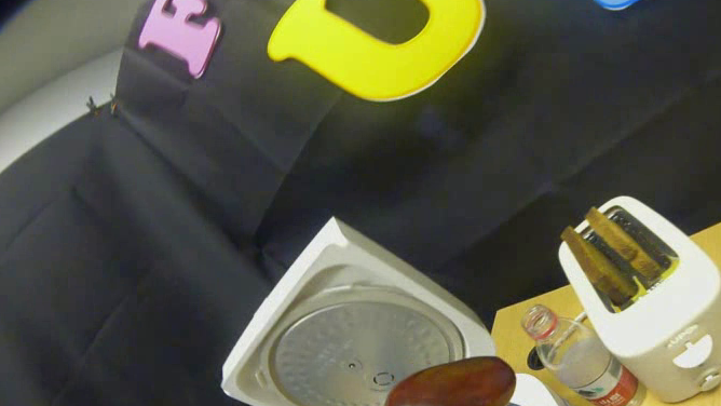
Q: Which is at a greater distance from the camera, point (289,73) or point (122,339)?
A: Point (122,339).
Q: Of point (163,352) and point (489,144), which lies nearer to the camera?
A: Point (489,144).
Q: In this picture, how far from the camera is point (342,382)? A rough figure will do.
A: ~30 centimetres.
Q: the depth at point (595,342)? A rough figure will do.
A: ~22 centimetres.
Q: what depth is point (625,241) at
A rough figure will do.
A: ~24 centimetres.
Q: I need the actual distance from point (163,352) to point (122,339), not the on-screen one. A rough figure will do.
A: ~12 centimetres.
